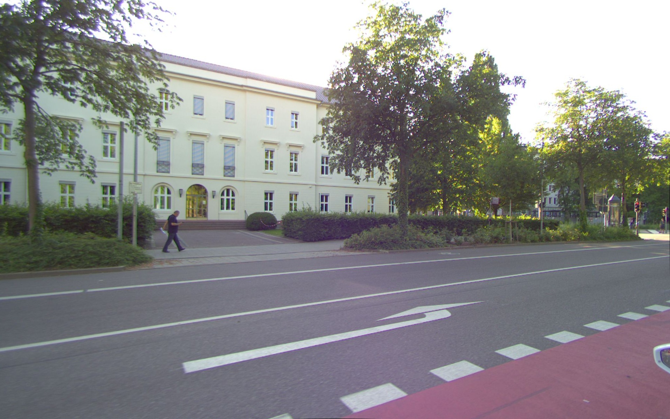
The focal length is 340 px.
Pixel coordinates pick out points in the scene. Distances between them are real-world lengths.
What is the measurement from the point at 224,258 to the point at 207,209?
2112 cm

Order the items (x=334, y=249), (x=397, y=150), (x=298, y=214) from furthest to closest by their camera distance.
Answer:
(x=298, y=214), (x=397, y=150), (x=334, y=249)

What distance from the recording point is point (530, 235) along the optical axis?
850 inches

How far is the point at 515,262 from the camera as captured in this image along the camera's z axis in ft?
35.3

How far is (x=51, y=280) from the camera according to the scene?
7787mm

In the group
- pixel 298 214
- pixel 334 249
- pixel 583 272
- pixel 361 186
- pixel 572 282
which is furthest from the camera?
pixel 361 186

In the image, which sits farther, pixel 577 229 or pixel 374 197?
pixel 374 197

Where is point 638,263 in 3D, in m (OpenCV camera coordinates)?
(9.45, 1.54, 10.79)

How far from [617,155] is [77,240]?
2929 centimetres

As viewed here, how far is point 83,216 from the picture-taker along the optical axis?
46.7 ft

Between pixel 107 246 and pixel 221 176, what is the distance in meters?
22.5

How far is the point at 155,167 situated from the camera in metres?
29.5

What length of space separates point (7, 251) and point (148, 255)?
3.71 meters

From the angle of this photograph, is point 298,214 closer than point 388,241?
No

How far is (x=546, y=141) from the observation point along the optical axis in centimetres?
2751

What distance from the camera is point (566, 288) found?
6968 millimetres

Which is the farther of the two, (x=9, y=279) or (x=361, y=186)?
(x=361, y=186)

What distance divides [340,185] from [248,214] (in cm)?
1297

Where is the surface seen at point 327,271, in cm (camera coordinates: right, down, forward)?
(-26, 150, 908)

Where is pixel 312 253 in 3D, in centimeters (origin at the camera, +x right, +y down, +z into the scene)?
(-97, 156, 1345)

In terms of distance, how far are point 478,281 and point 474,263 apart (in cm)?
311

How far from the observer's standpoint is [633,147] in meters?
23.2

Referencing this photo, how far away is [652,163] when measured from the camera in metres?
27.6
